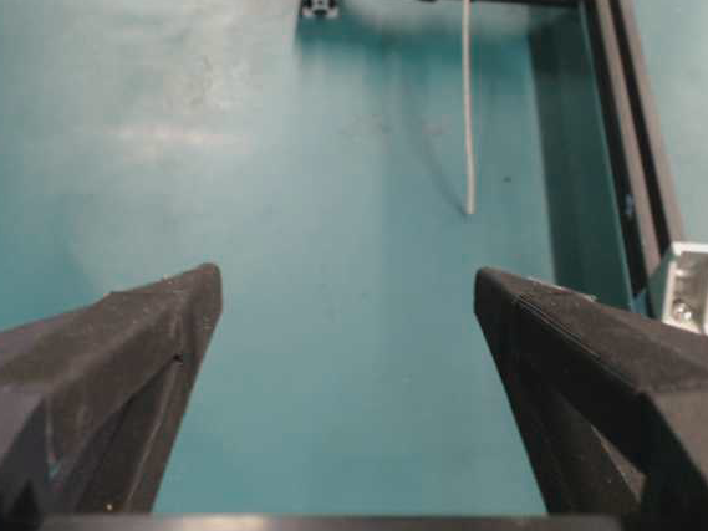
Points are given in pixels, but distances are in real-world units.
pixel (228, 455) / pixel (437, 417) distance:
8.5 cm
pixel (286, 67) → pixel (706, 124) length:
22.7 cm
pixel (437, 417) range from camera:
32.5 cm
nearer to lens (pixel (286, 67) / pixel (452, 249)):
Pixel (452, 249)
